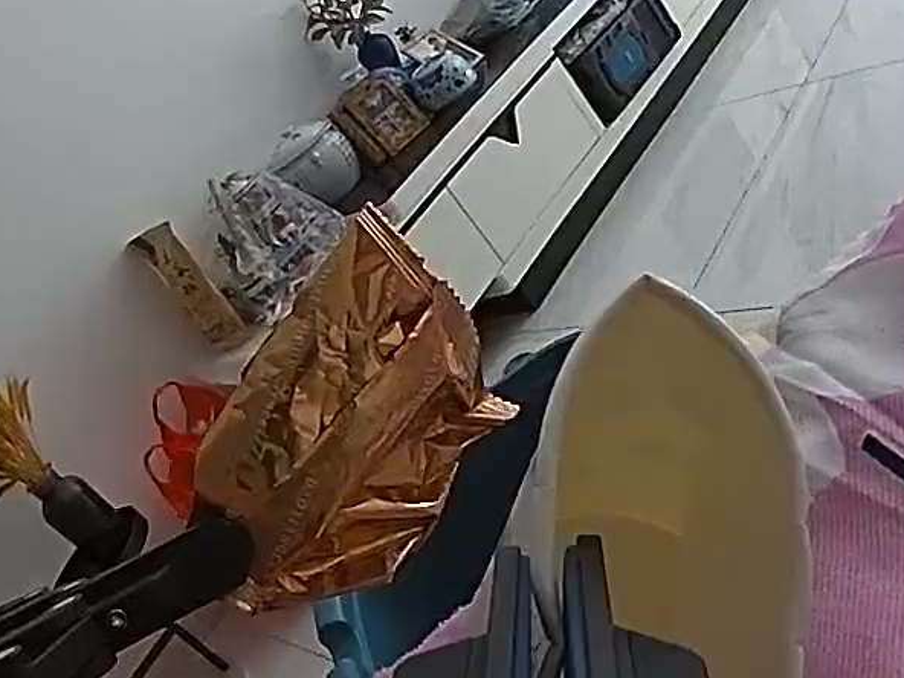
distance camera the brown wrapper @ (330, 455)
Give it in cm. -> Estimated at 25 centimetres.
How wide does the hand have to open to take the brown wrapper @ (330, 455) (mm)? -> 93 millimetres wide.
